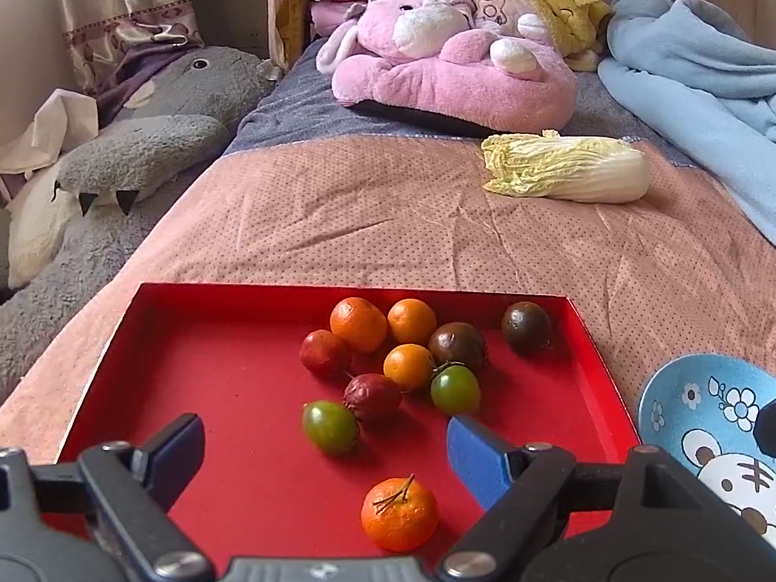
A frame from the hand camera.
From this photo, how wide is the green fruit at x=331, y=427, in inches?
1.4 in.

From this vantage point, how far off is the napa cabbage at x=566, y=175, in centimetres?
49.7 cm.

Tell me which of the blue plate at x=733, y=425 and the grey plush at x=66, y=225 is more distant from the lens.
The grey plush.

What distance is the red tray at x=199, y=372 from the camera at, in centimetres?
32.8 cm.

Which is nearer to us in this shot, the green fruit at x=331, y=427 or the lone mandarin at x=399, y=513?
The lone mandarin.

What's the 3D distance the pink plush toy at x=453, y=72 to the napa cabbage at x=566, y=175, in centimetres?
21.7 cm.

